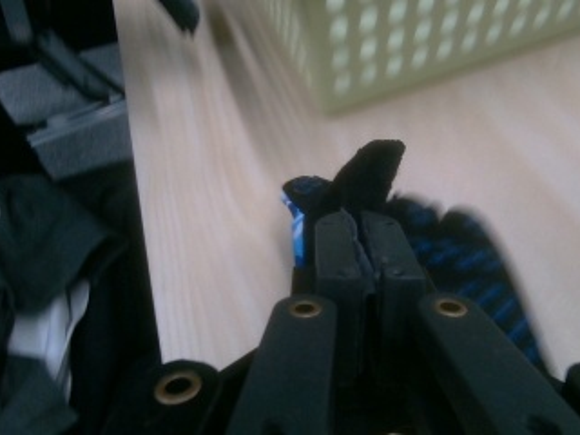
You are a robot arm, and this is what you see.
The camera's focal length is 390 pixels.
Report the depth value at pixel 327,144. [millimeters] Reply in plain English.
The camera is 216 millimetres from pixel 327,144.
What's the camera's distance to pixel 338,77 in millimeters? Reply in plain English.
The camera is 202 millimetres from pixel 338,77.
I want to know how far pixel 26,261 is from the camera. [millimeters] Reply in plain English.
It's 302 millimetres away.
What's the z-distance of pixel 463,341 from the camera in millimeters? Reply in plain English.
Looks like 60 millimetres.
what depth is pixel 51,86 at
[millimeters] Reply in plain English.
The depth is 1436 millimetres.
